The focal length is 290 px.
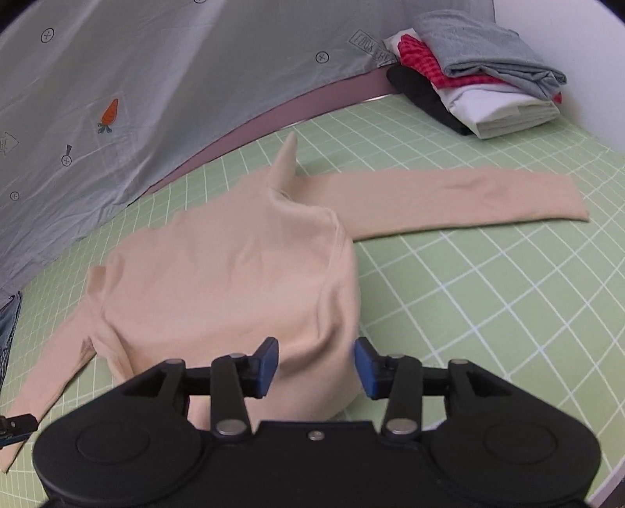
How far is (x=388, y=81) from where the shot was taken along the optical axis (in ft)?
1.753

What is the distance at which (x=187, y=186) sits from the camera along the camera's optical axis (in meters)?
0.473

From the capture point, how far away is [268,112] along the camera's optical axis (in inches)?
20.22

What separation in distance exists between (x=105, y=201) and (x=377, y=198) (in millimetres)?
551

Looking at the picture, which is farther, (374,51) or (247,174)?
(374,51)

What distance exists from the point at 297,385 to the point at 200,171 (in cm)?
48.0

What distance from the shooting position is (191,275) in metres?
0.274

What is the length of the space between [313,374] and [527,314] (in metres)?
0.179

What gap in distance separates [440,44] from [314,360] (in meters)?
0.489

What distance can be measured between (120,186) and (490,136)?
682 mm

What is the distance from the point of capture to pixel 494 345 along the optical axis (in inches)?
7.28

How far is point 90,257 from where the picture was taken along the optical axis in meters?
0.430

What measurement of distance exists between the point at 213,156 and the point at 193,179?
71 mm

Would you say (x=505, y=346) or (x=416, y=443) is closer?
(x=416, y=443)

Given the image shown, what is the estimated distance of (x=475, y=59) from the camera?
29.7cm

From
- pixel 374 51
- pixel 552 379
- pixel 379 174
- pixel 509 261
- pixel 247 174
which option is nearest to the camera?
pixel 552 379

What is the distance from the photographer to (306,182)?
37.1cm

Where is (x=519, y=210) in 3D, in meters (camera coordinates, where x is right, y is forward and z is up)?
(0.214, 0.253, 0.063)

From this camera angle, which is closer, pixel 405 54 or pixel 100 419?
pixel 100 419

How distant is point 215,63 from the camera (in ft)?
1.335

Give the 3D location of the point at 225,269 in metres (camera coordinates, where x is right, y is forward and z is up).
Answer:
(-0.087, 0.262, 0.001)

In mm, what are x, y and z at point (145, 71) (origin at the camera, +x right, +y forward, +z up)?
(-305, 354, 348)

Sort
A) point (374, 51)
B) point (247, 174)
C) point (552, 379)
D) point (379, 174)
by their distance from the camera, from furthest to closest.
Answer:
point (374, 51)
point (247, 174)
point (379, 174)
point (552, 379)
